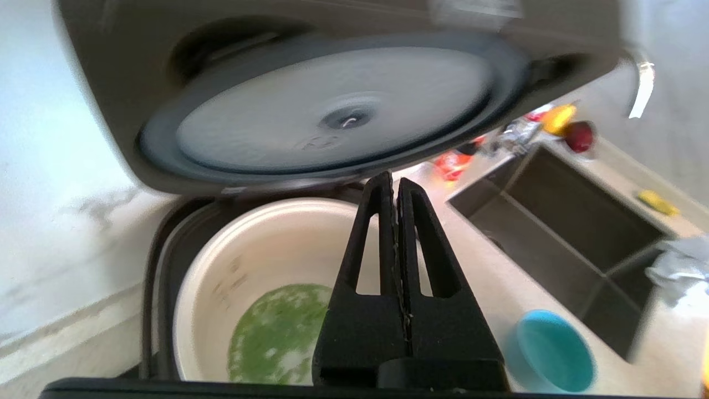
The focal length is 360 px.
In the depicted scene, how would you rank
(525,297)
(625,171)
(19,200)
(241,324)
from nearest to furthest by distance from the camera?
(19,200) < (241,324) < (525,297) < (625,171)

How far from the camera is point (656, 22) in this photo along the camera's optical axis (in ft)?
2.336

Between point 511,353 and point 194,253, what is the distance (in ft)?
1.472

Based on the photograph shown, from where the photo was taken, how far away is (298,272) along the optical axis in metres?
0.423

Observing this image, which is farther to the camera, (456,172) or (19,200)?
(456,172)

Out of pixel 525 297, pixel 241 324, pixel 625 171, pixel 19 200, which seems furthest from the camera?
pixel 625 171

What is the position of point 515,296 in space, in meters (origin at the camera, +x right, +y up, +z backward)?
(0.282, -0.170, -0.628)

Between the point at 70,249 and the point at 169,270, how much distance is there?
0.338ft

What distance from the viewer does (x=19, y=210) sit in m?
0.294

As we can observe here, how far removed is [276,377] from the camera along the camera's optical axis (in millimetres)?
375

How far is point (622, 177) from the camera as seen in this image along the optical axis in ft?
2.872

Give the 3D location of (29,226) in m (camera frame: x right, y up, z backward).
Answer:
(-0.278, -0.024, -0.306)

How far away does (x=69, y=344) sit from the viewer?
402mm

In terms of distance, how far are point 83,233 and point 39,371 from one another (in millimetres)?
179

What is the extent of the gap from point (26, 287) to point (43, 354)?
10.3 cm

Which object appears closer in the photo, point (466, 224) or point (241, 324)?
point (241, 324)

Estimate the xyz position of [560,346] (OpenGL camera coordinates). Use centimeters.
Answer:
(30.8, -22.0, -53.2)

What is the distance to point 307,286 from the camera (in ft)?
1.420

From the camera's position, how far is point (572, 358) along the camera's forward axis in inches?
20.30

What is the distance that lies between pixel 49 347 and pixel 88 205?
185mm

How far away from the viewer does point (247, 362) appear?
37.6 centimetres

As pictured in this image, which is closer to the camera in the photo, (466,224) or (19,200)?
(19,200)

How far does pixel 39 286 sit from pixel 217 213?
176 millimetres
